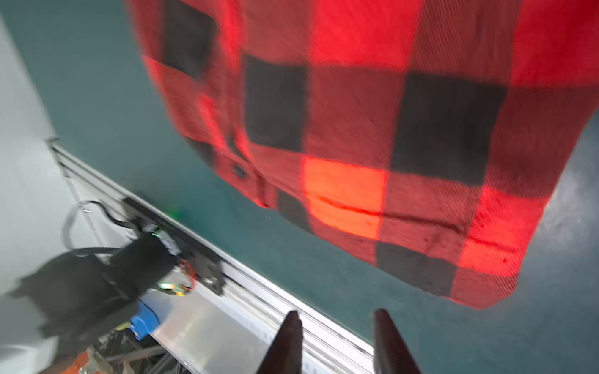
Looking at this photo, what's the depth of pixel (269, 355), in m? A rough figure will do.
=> 0.08 m
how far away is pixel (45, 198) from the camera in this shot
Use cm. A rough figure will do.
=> 58 cm
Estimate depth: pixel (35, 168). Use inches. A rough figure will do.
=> 21 in
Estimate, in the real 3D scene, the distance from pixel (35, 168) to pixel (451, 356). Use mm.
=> 675 mm
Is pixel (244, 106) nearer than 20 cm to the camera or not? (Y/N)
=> Y
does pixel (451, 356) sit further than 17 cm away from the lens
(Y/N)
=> Y
